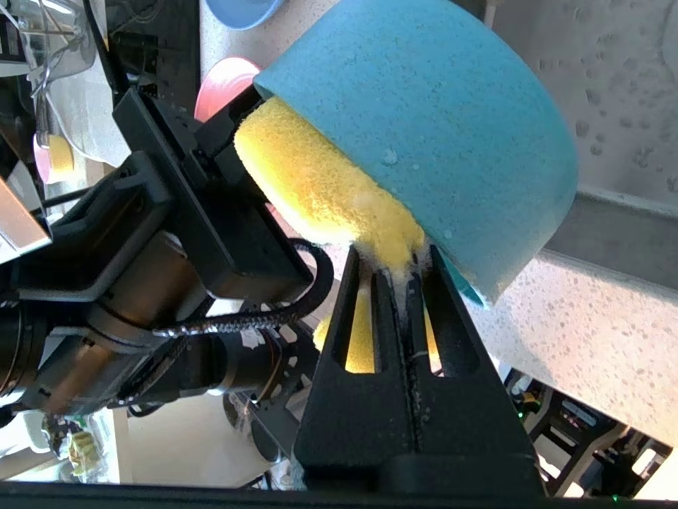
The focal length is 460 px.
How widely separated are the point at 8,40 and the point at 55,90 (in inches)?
7.02

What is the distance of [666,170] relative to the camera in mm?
463

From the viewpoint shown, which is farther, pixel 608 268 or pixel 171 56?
pixel 171 56

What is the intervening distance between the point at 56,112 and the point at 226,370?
34.44 inches

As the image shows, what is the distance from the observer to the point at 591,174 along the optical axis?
1.666 ft

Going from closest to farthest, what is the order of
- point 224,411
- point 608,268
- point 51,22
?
point 608,268 < point 51,22 < point 224,411

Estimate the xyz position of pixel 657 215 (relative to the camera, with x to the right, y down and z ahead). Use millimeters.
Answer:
(328, -40, 459)

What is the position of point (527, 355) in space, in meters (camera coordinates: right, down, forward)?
(0.155, 0.084, 0.371)

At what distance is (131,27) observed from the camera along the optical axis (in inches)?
30.03

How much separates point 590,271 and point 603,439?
840 millimetres

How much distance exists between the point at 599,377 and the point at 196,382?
415mm

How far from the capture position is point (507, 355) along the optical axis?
1.255 feet

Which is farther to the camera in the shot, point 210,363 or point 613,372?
point 210,363

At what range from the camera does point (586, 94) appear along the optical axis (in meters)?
0.502

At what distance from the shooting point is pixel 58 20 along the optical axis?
91.7 centimetres

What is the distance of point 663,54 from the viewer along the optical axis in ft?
1.476

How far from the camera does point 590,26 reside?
1.604 ft

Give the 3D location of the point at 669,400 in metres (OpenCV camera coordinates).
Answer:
(0.226, 0.100, 0.303)

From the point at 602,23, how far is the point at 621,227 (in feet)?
0.771

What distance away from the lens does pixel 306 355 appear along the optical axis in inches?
23.80

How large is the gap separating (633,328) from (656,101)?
11.26 inches

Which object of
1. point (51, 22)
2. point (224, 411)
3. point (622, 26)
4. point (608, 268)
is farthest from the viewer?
point (224, 411)
